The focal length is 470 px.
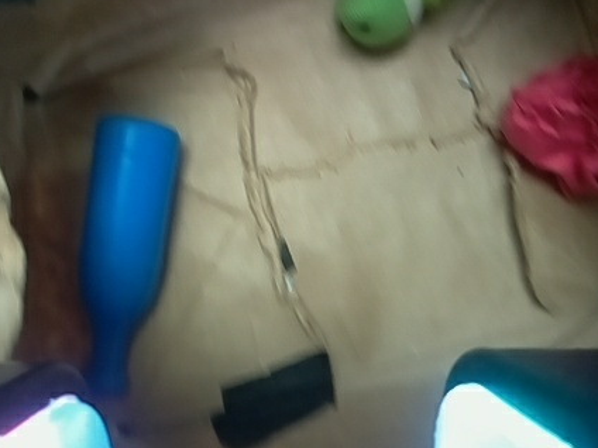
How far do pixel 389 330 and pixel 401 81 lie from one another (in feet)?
0.358

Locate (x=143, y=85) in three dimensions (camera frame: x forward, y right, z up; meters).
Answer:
(0.204, -0.070, 0.063)

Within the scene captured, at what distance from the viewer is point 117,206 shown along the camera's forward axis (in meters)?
0.173

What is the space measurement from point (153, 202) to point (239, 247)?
43 mm

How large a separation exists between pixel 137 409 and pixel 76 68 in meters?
0.156

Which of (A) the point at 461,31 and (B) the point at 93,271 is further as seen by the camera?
(A) the point at 461,31

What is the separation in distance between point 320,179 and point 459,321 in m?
0.085

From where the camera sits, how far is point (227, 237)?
0.203 metres

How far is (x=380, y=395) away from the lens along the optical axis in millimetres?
200

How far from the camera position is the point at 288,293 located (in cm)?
20.3

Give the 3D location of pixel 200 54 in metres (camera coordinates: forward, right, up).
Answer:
(0.205, -0.043, 0.076)

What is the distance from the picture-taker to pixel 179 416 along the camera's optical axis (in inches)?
7.94

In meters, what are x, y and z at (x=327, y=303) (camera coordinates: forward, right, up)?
(0.203, 0.013, -0.034)

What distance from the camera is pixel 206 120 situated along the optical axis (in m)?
0.205

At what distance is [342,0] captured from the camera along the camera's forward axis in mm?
186

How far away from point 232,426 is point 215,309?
0.053m

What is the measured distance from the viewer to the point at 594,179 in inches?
7.09

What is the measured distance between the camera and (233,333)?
20.2 centimetres

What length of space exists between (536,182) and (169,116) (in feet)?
0.528
